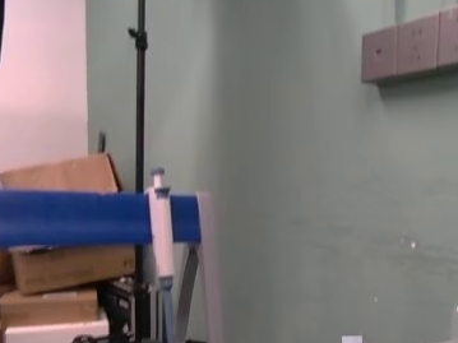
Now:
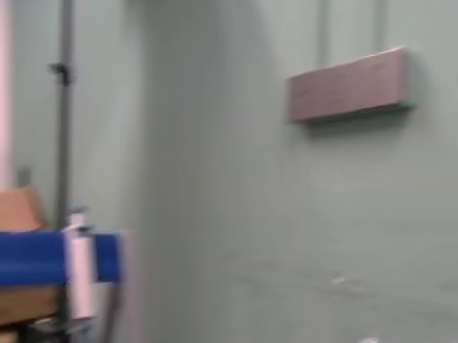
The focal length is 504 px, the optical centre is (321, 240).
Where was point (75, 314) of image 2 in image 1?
[158, 272]
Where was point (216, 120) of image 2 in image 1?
[287, 82]
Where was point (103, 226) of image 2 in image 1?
[179, 189]
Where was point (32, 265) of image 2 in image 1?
[117, 225]
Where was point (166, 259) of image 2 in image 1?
[237, 222]
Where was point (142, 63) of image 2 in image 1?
[212, 26]
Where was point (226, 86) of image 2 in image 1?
[297, 46]
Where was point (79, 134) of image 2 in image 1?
[153, 100]
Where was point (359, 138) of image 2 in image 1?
[437, 97]
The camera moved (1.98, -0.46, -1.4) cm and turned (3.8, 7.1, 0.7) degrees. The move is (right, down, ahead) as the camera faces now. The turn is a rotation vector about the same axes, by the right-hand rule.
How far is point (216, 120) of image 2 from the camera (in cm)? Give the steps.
Match in image 1: (287, 82)
Lens distortion: small
Corrected for the turn = (287, 82) rotated by (-3.8, -7.1, -0.7) degrees = (223, 117)
Shift in x = 223 - 216 = 7 px, too small to triangulate
Depth: about 119.9 cm
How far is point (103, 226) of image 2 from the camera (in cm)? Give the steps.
Match in image 1: (179, 189)
Lens distortion: small
Corrected for the turn = (179, 189) rotated by (-3.8, -7.1, -0.7) degrees = (109, 223)
Shift in x = 109 - 103 = 6 px, too small to triangulate
Depth: about 166.0 cm
